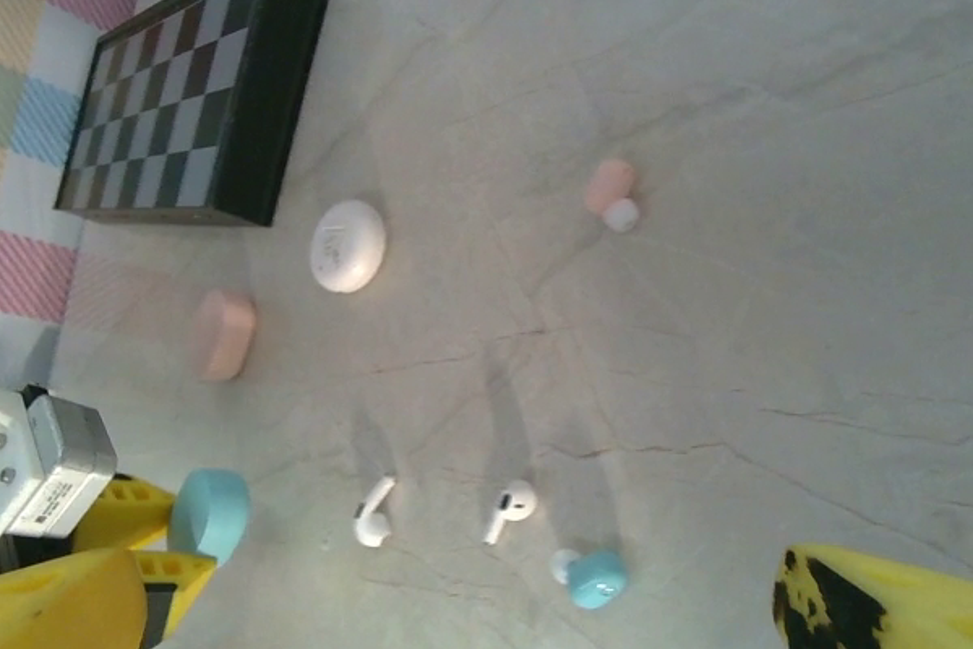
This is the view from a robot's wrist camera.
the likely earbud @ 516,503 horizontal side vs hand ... Right.
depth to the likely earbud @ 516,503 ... 9.7 inches.
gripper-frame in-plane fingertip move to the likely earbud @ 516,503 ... Right by 1.0 inches; down by 3.7 inches.
